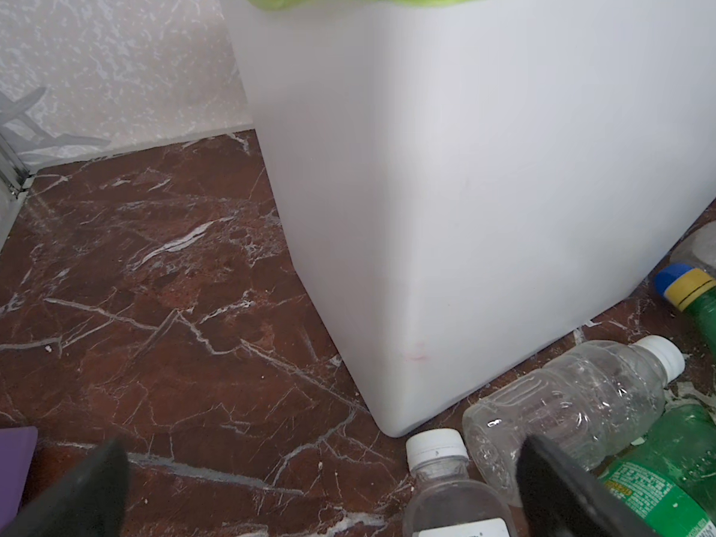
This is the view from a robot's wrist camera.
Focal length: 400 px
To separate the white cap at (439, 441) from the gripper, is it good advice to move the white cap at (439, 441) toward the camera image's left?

no

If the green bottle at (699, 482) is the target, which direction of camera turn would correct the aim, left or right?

right

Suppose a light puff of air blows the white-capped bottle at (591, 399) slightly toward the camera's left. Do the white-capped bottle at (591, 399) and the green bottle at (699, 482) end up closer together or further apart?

further apart

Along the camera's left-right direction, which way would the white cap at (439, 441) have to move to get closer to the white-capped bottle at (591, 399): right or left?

right

